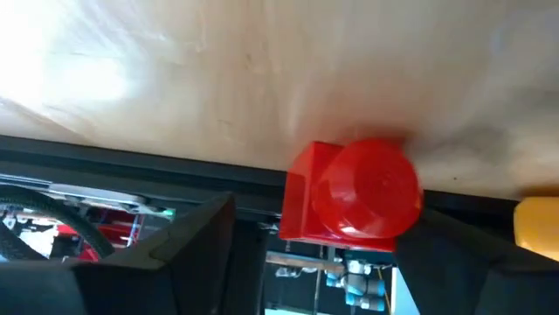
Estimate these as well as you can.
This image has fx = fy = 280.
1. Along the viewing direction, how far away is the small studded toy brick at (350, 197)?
2.8 in
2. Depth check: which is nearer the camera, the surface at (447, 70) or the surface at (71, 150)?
the surface at (447, 70)
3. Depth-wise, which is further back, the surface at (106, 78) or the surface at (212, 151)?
the surface at (212, 151)
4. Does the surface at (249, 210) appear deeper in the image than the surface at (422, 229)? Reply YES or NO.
YES
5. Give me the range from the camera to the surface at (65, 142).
5.6 in
